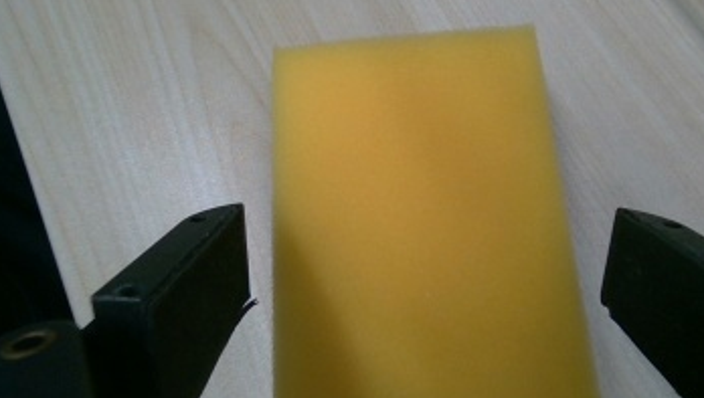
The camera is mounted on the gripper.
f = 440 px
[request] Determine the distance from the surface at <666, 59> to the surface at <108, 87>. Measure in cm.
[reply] 18.8 cm.
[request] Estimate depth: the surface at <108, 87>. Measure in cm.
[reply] 15.9 cm.
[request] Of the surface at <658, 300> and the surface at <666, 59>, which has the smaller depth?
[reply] The surface at <658, 300>.
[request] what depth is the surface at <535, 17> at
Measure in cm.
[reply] 14.3 cm.
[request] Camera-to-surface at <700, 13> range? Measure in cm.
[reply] 13.5 cm.
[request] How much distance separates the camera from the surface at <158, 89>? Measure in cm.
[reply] 15.6 cm.
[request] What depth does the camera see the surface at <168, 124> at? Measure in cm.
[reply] 15.2 cm.
